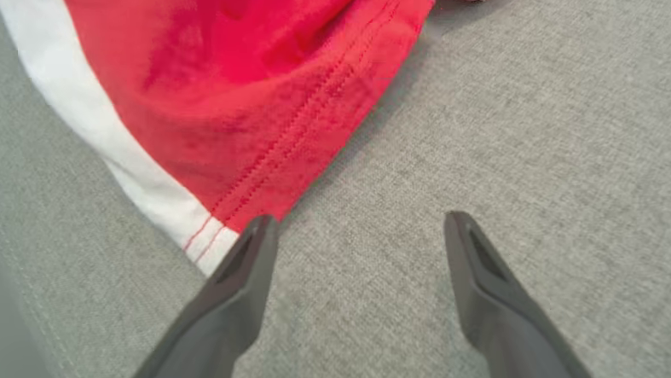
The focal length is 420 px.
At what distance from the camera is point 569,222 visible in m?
0.118

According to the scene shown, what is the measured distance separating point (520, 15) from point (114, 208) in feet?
0.614

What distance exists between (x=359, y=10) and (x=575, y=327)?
0.128m

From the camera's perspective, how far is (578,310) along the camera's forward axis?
104mm

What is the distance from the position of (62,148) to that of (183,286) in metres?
0.111

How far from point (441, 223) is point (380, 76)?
0.055 metres

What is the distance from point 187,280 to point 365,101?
0.278 ft

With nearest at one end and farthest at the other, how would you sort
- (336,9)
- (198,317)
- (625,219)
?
(198,317)
(625,219)
(336,9)

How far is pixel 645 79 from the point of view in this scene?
14.3 cm

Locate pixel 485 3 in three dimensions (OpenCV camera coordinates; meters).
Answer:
(0.068, -0.084, 0.188)

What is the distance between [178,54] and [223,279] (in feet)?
0.329

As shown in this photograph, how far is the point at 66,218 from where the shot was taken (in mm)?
176

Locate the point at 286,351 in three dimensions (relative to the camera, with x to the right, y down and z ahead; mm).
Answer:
(-14, 46, 119)

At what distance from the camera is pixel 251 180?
13.8 centimetres

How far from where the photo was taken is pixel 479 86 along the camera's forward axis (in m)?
0.156

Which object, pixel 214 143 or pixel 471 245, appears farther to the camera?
pixel 214 143

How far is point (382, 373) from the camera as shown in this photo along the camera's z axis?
109 millimetres

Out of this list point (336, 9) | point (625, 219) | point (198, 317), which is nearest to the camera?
point (198, 317)

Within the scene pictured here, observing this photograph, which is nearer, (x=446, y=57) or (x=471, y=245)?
(x=471, y=245)

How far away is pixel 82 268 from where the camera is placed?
0.160 m

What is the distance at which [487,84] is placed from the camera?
0.509 ft

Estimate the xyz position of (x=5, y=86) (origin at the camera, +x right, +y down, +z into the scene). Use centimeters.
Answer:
(-19.2, -6.0, 24.2)

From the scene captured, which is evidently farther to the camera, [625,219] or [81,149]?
[81,149]
